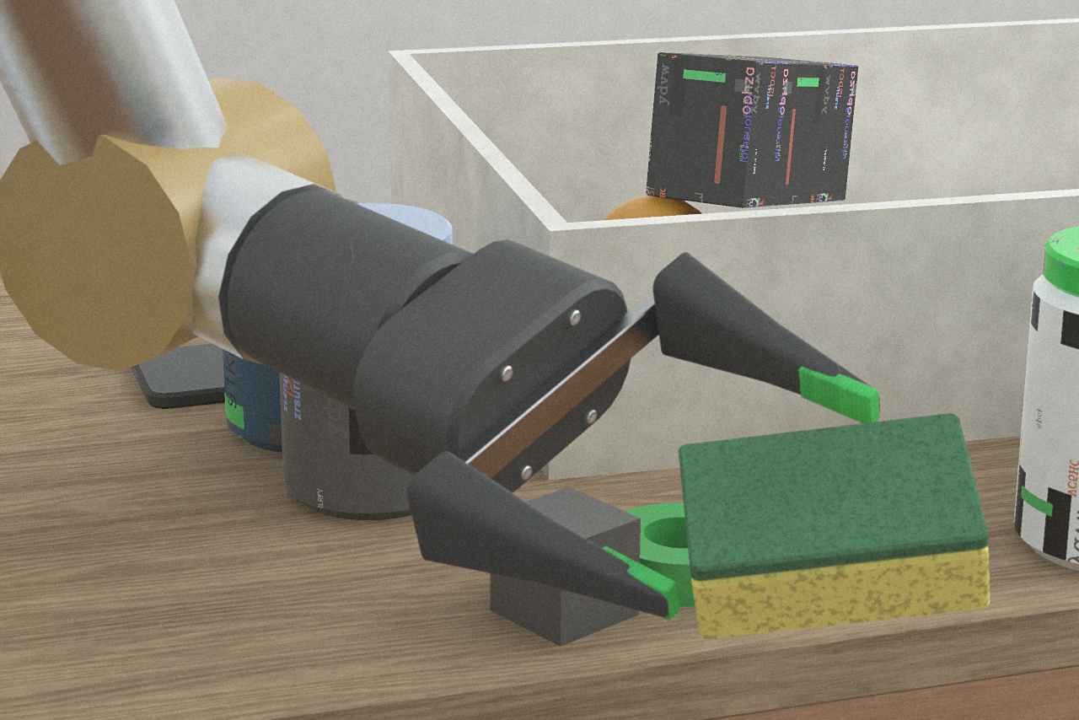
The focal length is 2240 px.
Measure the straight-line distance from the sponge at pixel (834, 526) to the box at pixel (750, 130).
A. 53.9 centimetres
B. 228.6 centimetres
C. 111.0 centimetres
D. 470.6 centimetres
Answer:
A
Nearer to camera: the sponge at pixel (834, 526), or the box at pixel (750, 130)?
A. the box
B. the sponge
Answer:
B
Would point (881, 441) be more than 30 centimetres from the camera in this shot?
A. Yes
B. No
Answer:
A
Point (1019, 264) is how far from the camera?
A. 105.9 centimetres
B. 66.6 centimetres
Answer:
A
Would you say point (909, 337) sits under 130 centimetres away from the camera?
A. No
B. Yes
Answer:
B
